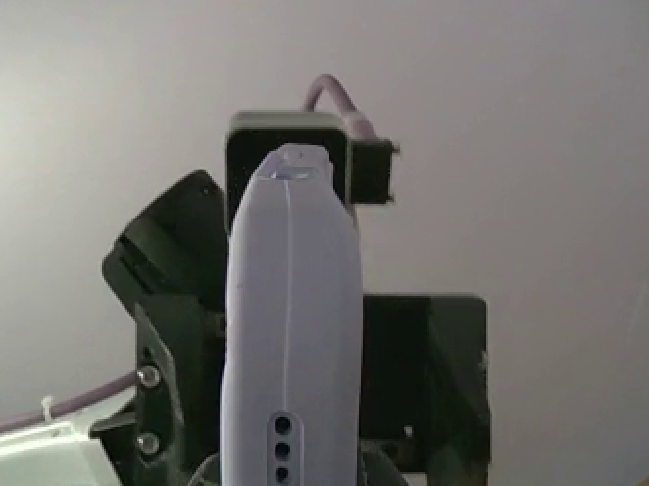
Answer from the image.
Depth comparison between point (416, 189) and point (402, 316): which is farther?
point (416, 189)
What is the distance between point (402, 316) and point (616, 59), measured point to point, in inches?
26
Which is at a greater distance from the camera, point (297, 124) or point (616, 59)?
point (616, 59)
Estimate how far from the lens point (199, 67) is. I need it in inches.
32
What's the distance from my viewpoint to point (593, 238), in inches?
32
How far off is point (199, 67) from point (416, 189), in inches?
10
Give the depth of point (44, 279) relative to the camera. I need it in inches.
32
